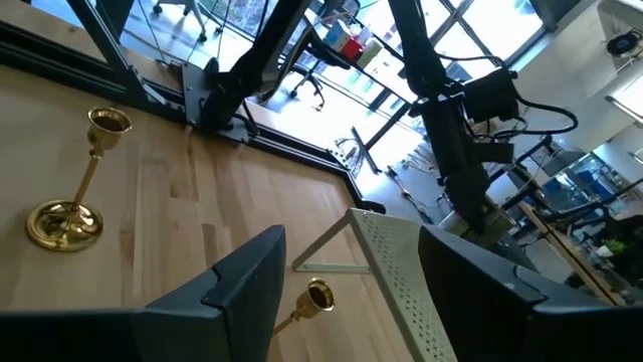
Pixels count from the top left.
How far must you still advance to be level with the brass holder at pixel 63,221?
20.6 cm

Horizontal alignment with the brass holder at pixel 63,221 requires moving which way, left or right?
left

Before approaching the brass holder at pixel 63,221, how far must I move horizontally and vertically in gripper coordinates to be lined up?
left by 29.1 cm / down by 10.5 cm

